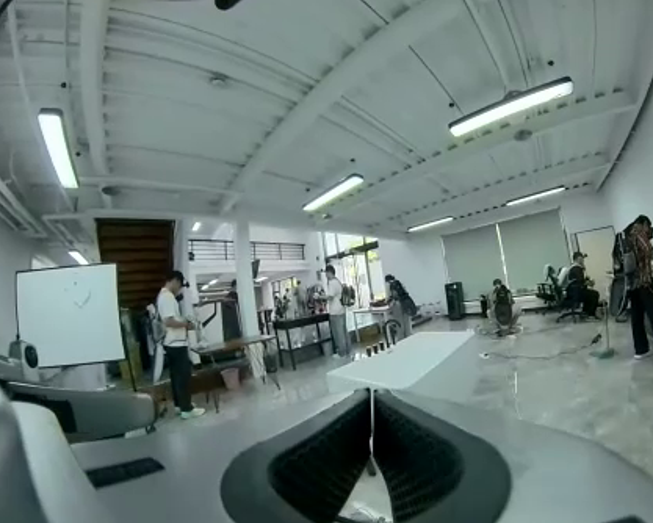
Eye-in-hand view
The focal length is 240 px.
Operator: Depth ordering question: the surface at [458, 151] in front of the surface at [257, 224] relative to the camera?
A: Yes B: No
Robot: A
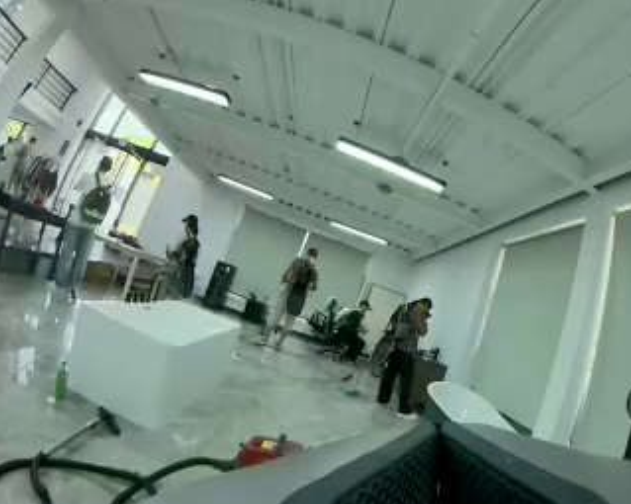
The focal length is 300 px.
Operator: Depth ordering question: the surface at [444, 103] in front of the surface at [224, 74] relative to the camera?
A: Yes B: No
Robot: A
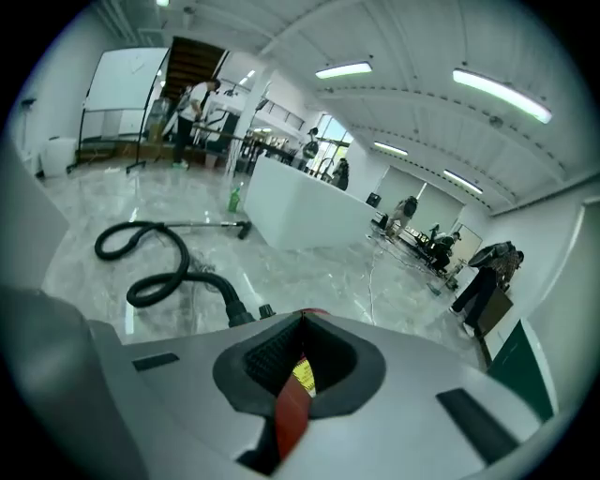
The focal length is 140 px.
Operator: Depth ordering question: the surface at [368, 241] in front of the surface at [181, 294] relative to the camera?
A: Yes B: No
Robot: B
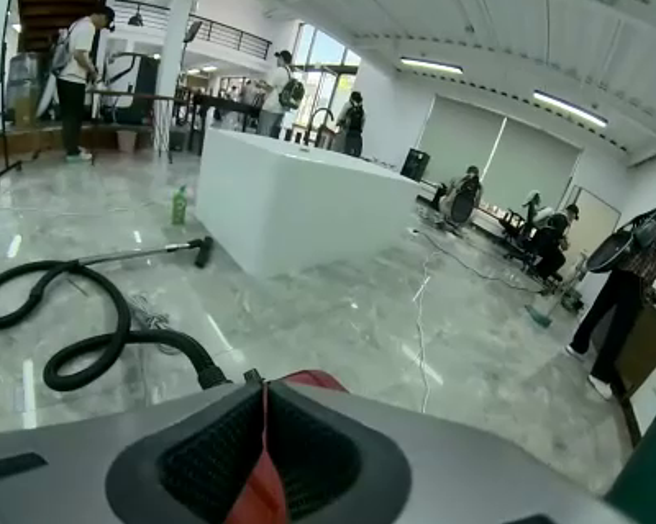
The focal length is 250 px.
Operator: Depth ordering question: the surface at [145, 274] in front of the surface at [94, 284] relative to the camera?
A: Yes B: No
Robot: B
